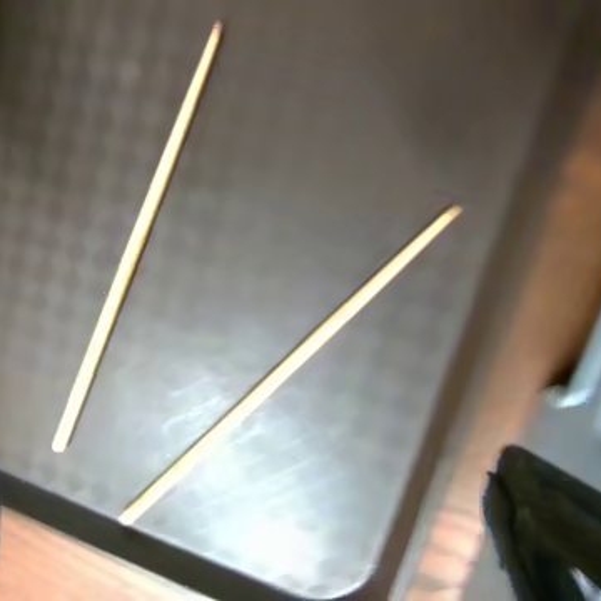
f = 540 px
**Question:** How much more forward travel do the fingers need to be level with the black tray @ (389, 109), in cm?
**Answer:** 17.8 centimetres.

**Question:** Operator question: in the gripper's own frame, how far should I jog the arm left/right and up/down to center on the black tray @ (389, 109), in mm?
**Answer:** 67 millimetres to the right, 48 millimetres up.

